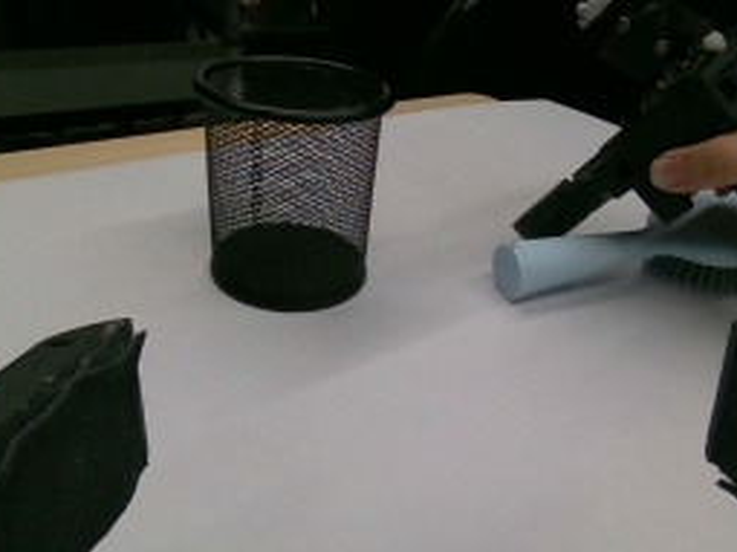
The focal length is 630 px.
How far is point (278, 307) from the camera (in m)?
0.310
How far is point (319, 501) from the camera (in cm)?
22.2
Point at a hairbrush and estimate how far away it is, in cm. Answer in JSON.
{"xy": [712, 252], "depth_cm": 35.5}
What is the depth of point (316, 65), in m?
0.312
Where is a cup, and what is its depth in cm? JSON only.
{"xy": [304, 212], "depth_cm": 28.1}
